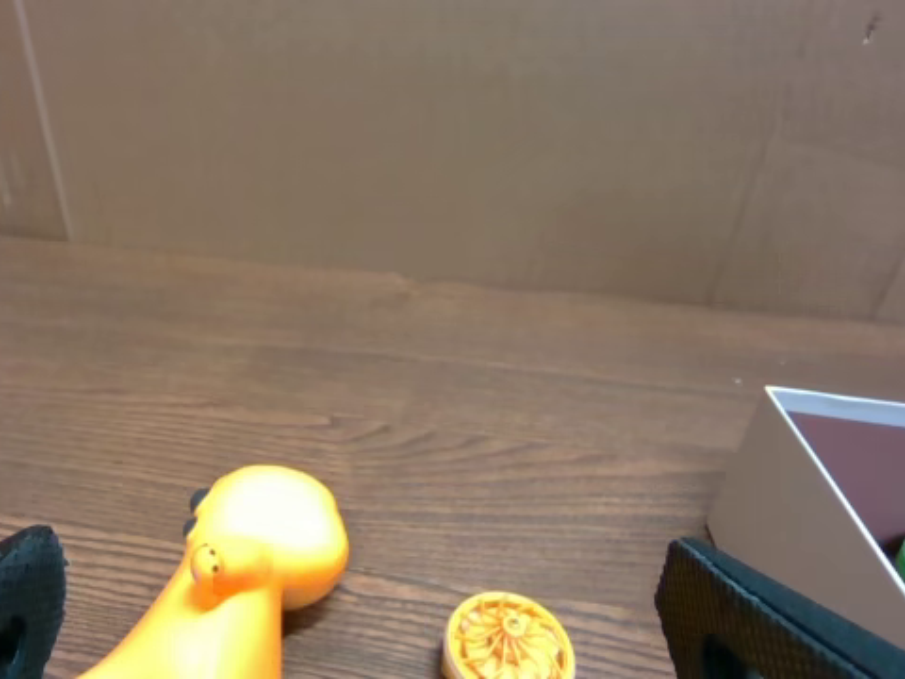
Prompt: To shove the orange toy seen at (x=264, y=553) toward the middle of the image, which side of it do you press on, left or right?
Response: left

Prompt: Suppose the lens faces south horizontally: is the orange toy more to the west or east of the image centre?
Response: east

